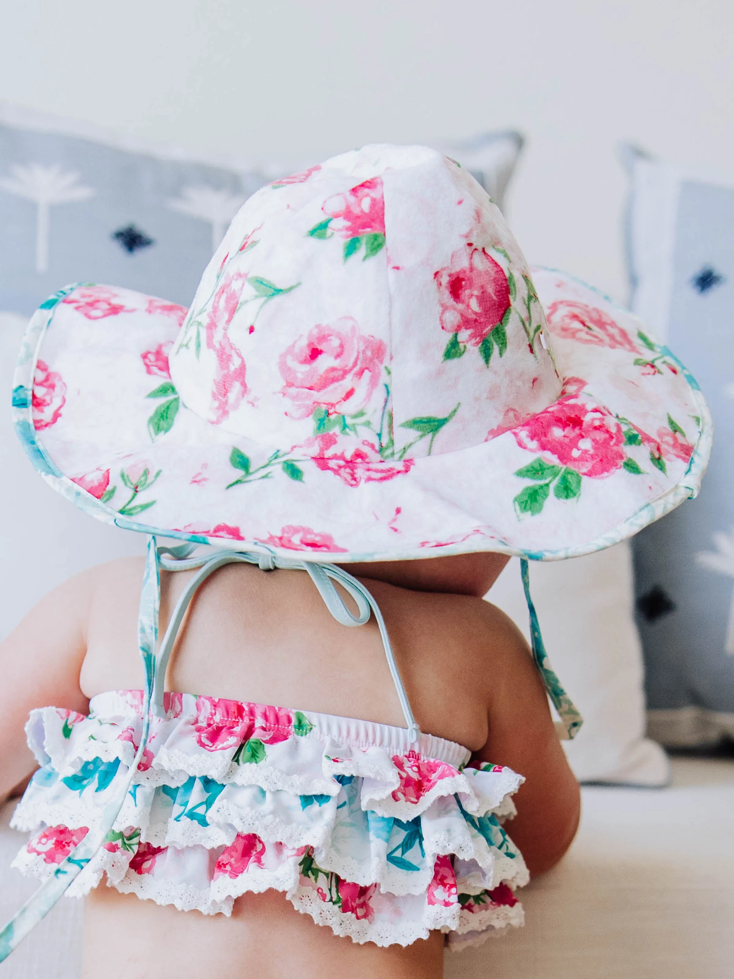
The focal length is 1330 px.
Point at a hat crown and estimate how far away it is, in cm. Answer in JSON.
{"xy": [367, 312], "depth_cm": 58.7}
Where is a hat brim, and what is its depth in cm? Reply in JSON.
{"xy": [356, 494], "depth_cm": 57.8}
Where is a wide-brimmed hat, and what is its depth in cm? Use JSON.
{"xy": [366, 385], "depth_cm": 59.1}
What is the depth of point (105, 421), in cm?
62.1
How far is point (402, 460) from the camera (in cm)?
59.9
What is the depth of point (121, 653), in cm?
63.8
